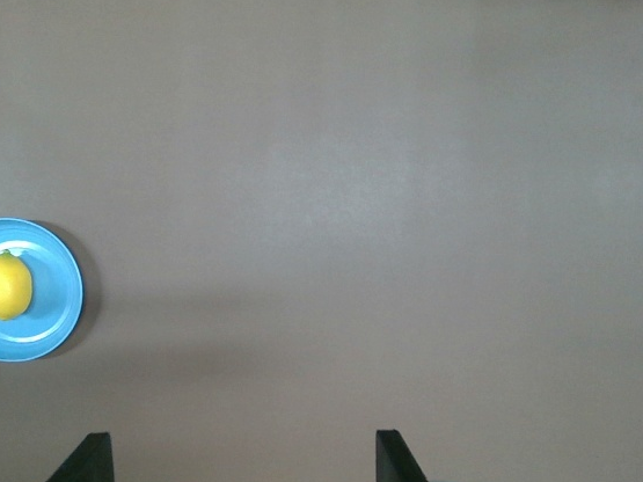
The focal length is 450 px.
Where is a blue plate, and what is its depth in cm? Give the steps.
Position in the image: (23, 338)
Edges: (9, 218), (9, 360)
Size in the image = 360 − 218 = 142 px
Actual size ≈ 19.6 cm
Depth = focal length × actual size / size in the image = 450 × 19.6 / 142 = 62.1 cm
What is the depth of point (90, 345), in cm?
63.7
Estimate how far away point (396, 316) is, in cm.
64.0
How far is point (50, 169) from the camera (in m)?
0.617
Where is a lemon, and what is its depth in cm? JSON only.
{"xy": [6, 280], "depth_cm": 56.7}
